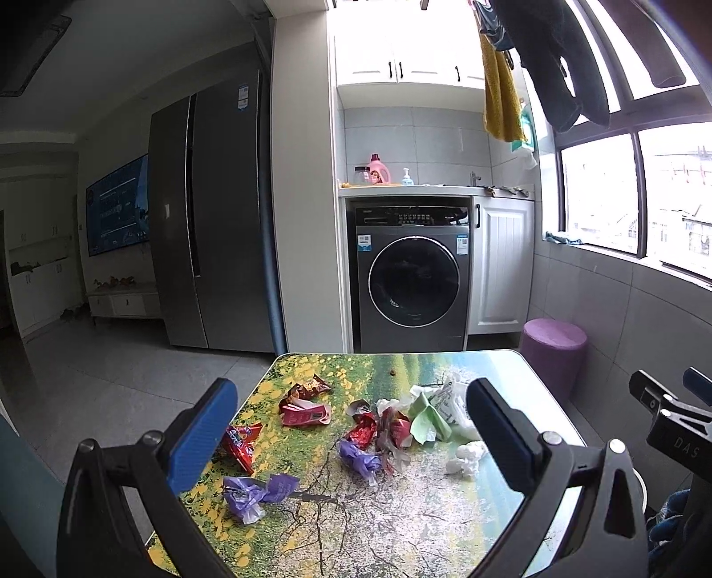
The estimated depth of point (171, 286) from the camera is 1.5 meters.
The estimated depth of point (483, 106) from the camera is 1.5 meters.
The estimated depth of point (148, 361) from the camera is 1.5 meters.
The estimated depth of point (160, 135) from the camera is 1.2 meters.
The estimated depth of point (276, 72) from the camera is 1.0 meters.
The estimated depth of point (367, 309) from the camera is 1.4 meters.
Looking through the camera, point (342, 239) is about 1.4 meters away.
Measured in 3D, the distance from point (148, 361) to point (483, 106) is 3.0 meters.
